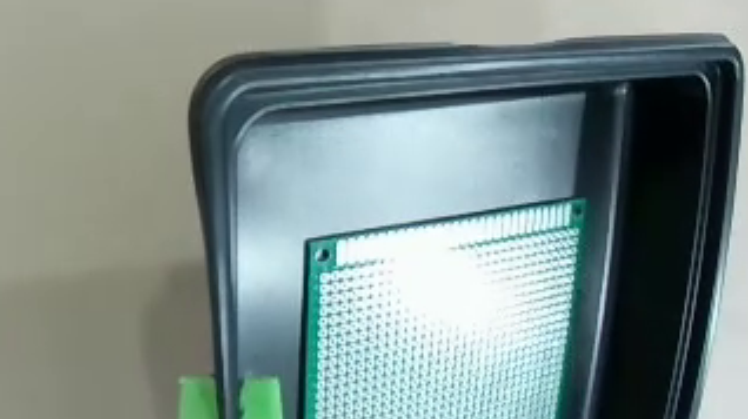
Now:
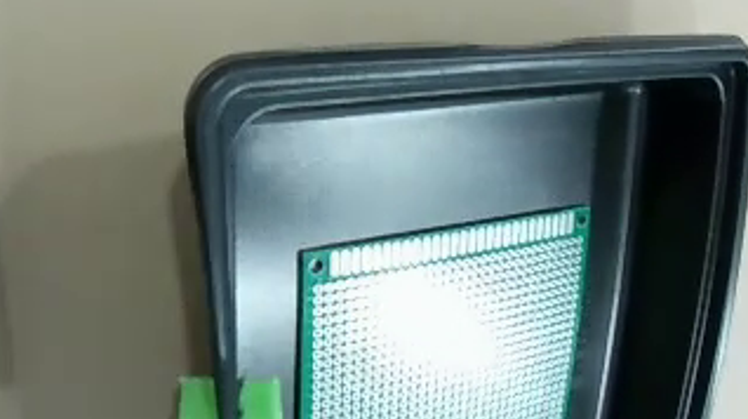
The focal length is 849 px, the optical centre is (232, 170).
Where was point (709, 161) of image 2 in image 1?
moved
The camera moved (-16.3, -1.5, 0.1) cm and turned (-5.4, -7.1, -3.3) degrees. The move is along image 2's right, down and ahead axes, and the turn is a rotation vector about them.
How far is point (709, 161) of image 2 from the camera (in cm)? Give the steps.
Same point in image 1: it moved, so can't triangulate
Estimated depth ~ 16.2 cm
